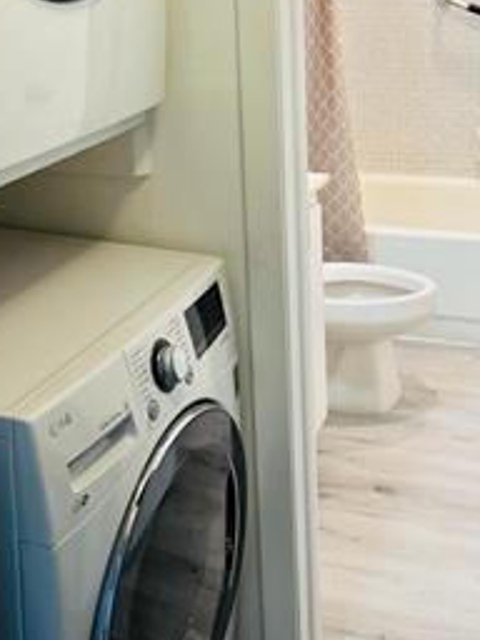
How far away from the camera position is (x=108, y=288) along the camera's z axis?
1.66 metres

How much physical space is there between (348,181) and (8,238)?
2096 mm

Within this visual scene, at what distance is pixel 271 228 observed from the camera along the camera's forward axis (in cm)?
174

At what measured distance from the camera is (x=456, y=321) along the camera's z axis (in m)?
3.79

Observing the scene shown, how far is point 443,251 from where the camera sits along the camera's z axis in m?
3.73

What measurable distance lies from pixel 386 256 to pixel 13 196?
211cm

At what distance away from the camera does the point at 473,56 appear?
161 inches

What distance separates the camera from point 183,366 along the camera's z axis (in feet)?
5.19

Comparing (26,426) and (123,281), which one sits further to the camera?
(123,281)

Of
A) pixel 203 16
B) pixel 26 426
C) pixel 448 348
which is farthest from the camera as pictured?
pixel 448 348

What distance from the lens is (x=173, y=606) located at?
5.44 feet

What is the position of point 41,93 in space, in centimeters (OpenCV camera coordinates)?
(-26, -29, 137)

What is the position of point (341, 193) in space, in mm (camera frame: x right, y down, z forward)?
(362, -455, 3843)

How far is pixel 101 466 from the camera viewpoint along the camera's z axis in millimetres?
1397

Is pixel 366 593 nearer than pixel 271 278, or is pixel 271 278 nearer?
pixel 271 278

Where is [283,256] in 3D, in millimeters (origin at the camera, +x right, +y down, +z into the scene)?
(71, -106, 1756)

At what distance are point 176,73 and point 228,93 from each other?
10 centimetres

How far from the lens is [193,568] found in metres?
1.71

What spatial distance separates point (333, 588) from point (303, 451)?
0.71 meters

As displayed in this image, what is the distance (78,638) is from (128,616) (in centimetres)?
12

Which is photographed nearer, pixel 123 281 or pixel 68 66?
pixel 68 66

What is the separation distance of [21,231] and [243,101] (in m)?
0.53

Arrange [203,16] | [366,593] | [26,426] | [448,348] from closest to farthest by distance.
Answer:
1. [26,426]
2. [203,16]
3. [366,593]
4. [448,348]
